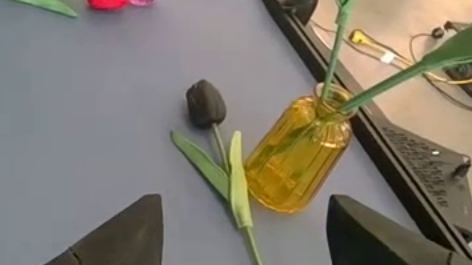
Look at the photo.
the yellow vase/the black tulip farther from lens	the black tulip
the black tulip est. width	3.4cm
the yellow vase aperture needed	5.6cm
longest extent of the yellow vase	11.8cm
